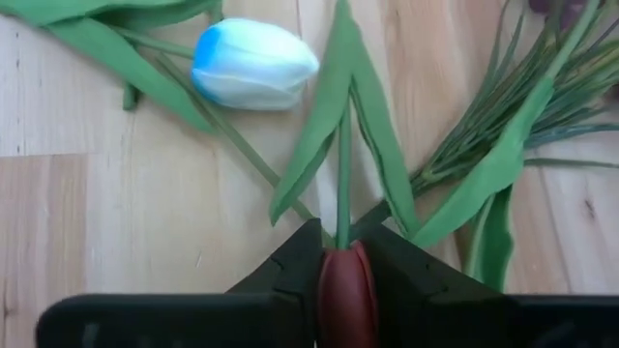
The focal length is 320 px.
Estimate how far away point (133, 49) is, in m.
0.128
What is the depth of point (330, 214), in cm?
14.0
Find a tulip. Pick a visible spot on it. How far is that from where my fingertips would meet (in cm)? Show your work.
Where the fingertips would meet: pixel (340, 229), depth ≈ 10.9 cm
Tulip: pixel (256, 63), depth ≈ 11.7 cm
Ahead = object depth − fingertip depth = 11.7 − 10.9 = 0.8 cm
Right of the fingertips ≈ -3.1 cm
Down from the fingertips ≈ -6.0 cm
Distance = √(ahead² + right² + down²) = √(0.8² + (-3.1)² + (-6.0)²) = 6.8 cm
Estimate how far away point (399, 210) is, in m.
0.125
